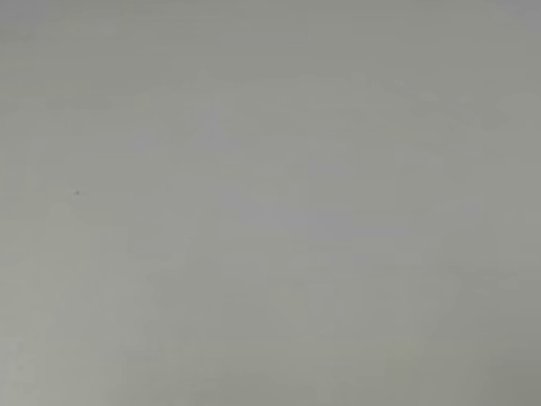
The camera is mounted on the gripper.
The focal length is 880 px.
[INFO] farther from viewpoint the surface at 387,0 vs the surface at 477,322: The surface at 387,0.
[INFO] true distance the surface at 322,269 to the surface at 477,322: 2 in.
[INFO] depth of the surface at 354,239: 12 in.
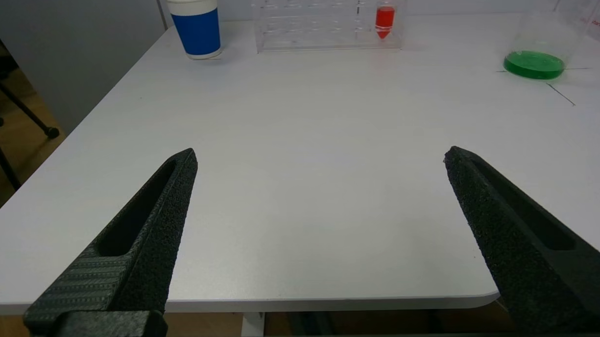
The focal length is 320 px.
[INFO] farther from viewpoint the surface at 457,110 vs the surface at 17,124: The surface at 17,124.
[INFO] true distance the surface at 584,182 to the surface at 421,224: 6 in.
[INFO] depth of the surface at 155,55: 21 in.
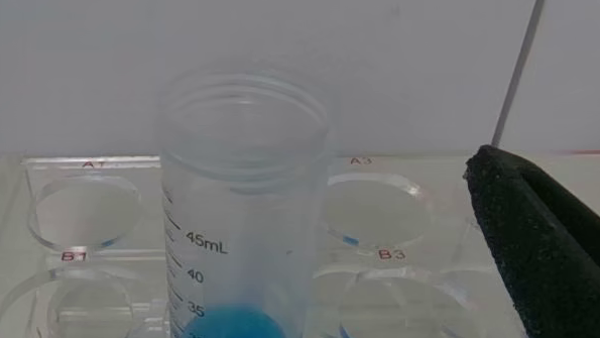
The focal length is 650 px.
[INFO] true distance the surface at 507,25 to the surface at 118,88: 6 in.
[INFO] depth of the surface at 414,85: 12 in.
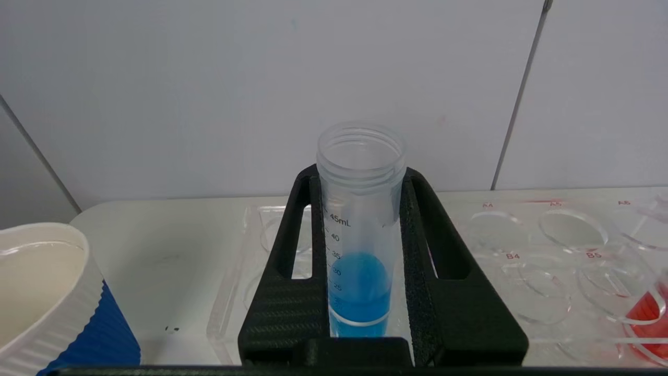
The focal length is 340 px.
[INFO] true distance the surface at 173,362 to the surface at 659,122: 16 in.
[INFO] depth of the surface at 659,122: 11 in.
